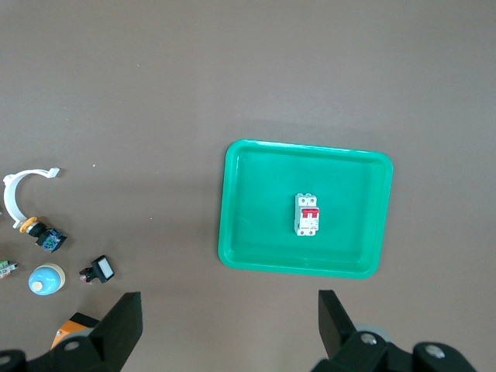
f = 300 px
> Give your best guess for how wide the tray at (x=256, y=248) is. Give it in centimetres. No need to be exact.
About 34 centimetres across.
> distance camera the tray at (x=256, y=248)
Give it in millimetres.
It's roughly 638 millimetres from the lens.
